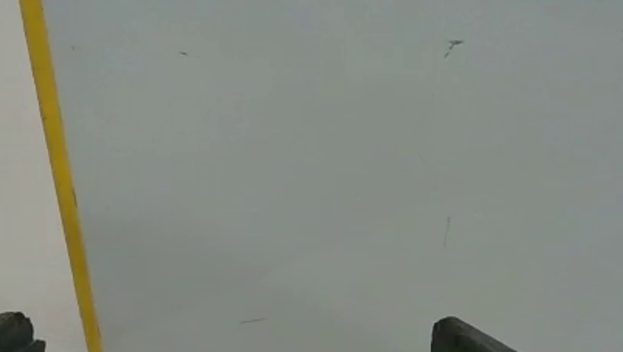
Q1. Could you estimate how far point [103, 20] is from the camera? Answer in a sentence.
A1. In this image, the depth of point [103, 20] is roughly 189 mm.

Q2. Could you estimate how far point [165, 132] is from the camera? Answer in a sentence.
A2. In this image, the depth of point [165, 132] is roughly 217 mm.

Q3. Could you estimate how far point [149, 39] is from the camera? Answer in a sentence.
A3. In this image, the depth of point [149, 39] is roughly 197 mm.

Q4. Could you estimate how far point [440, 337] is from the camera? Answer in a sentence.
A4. In this image, the depth of point [440, 337] is roughly 142 mm.

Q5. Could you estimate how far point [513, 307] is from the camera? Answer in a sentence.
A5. In this image, the depth of point [513, 307] is roughly 344 mm.

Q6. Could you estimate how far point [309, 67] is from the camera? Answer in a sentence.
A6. In this image, the depth of point [309, 67] is roughly 221 mm.

